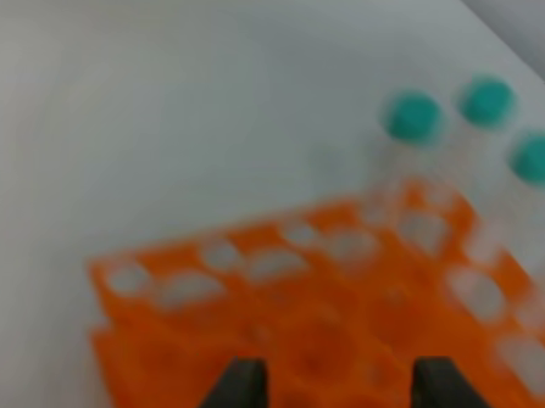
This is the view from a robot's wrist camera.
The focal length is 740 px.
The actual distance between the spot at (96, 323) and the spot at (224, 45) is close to 0.214 m.
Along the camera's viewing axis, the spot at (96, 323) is 0.322 m out.
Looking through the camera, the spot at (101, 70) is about 0.434 m away.
